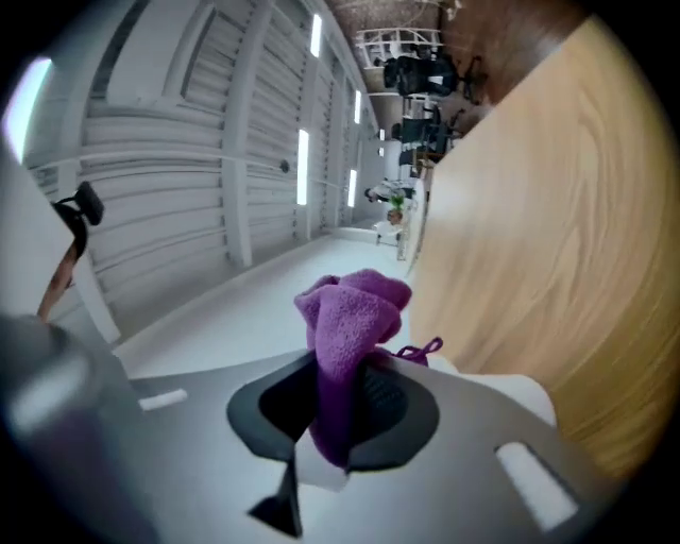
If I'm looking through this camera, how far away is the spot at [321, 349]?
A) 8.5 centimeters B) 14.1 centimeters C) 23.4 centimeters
A) 8.5 centimeters
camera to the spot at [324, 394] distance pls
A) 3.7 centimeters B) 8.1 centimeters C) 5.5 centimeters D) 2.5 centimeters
B) 8.1 centimeters
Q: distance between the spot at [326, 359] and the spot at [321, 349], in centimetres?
0.7 centimeters.
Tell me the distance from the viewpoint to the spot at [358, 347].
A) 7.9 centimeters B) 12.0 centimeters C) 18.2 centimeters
A) 7.9 centimeters
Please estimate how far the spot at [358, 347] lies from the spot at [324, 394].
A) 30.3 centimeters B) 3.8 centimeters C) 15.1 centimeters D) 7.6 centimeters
B) 3.8 centimeters
